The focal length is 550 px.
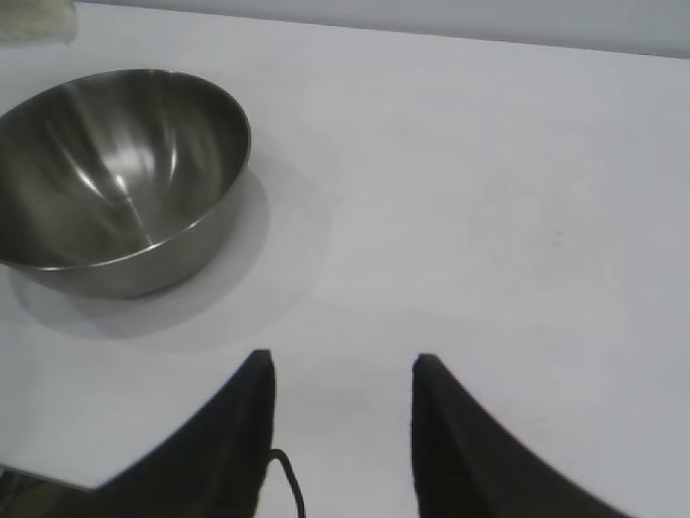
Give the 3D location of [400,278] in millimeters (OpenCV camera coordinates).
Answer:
(39, 24, 416)

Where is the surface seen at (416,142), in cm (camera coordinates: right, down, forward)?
(6.3, -9.7, 51.5)

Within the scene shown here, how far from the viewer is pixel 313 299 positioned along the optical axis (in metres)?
0.407

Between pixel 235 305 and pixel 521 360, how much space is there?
0.204 meters

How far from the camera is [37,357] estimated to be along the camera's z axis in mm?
384

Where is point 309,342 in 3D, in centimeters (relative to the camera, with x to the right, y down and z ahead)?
(-2.7, 6.6, 38.4)

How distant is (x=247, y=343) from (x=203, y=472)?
318 millimetres

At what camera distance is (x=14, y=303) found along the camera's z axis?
0.414 m

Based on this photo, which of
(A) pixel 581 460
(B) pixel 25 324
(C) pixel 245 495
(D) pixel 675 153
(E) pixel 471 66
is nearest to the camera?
(C) pixel 245 495

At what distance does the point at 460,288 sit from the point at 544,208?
11.1 cm

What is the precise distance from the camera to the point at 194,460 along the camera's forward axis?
77mm

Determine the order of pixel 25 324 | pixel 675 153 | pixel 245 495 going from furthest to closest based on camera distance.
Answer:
1. pixel 675 153
2. pixel 25 324
3. pixel 245 495

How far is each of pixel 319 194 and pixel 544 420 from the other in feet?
0.818

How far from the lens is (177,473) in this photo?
0.073 metres

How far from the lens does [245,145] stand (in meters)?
0.411

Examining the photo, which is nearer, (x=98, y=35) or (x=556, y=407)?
(x=556, y=407)

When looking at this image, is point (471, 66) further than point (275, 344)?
Yes

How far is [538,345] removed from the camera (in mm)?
376

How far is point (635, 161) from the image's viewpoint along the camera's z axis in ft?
1.604

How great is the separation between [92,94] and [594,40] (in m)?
0.525

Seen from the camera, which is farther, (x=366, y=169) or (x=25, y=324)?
(x=366, y=169)

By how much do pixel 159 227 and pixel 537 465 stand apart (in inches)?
17.14

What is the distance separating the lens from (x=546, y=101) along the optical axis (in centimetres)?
54.7
